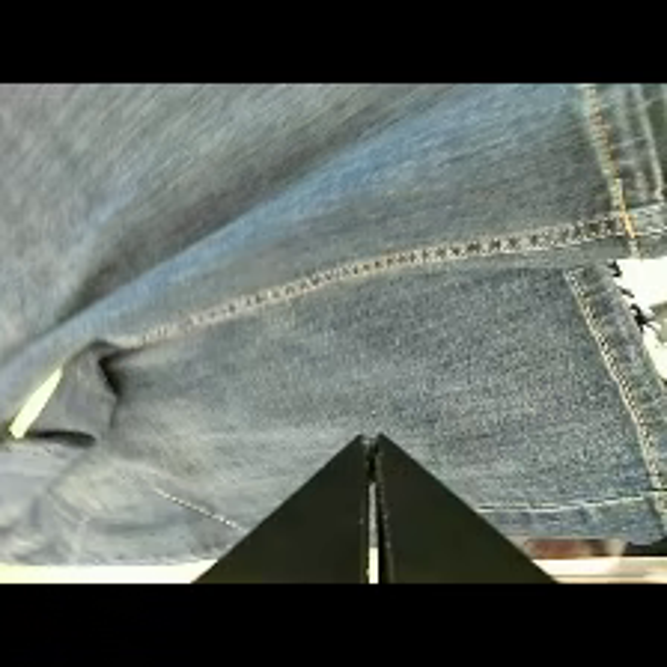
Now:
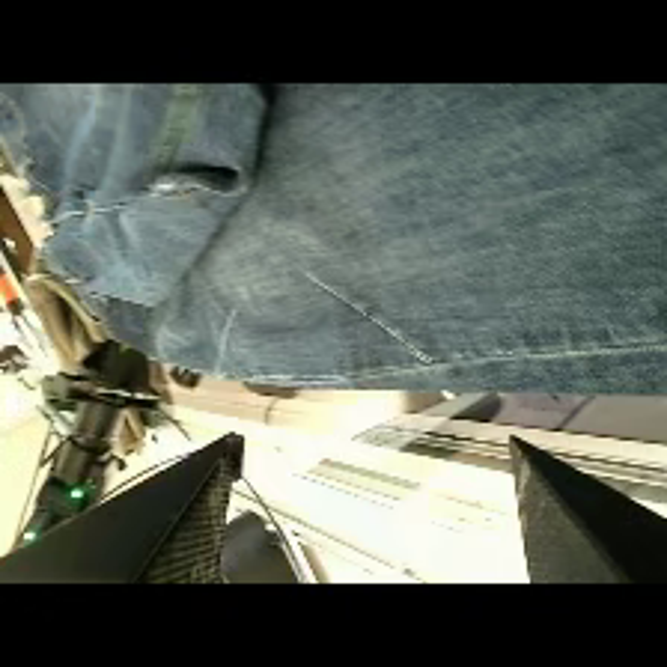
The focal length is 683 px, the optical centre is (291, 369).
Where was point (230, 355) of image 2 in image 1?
[86, 550]
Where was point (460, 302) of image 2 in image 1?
[273, 503]
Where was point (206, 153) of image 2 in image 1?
[63, 423]
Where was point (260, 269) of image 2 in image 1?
[112, 489]
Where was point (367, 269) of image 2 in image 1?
[205, 487]
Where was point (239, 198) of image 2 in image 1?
[91, 446]
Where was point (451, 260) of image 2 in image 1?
[263, 481]
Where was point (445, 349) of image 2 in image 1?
hidden
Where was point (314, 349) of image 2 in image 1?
[167, 539]
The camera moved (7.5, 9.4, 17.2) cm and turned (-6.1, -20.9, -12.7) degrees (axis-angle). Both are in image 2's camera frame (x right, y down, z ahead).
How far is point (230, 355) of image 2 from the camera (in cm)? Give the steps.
In image 1: (86, 550)
Lens distortion: small
Corrected for the turn = (86, 550) rotated by (6.1, 20.9, 12.7) degrees = (316, 448)
Shift in y = 448 - 355 = 93 px
Pixels from centre = 448 - 369 = 79 px
Depth = (focal length · move down - pixels from centre · move ahead) / shift = (683 · 9.4 - 79 · 17.2) / 93 = (6420.2 - 1358.8) / 93 = 5061.4 / 93 = 54.4 cm
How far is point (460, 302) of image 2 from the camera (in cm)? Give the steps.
In image 1: (273, 503)
Lens distortion: small
Corrected for the turn = (273, 503) rotated by (6.1, 20.9, 12.7) degrees = (505, 454)
Shift in y = 454 - 302 = 152 px
Pixels from centre = 454 - 369 = 85 px
Depth = (focal length · move down - pixels from centre · move ahead) / shift = (683 · 9.4 - 85 · 17.2) / 152 = (6420.2 - 1462) / 152 = 4958.2 / 152 = 32.6 cm
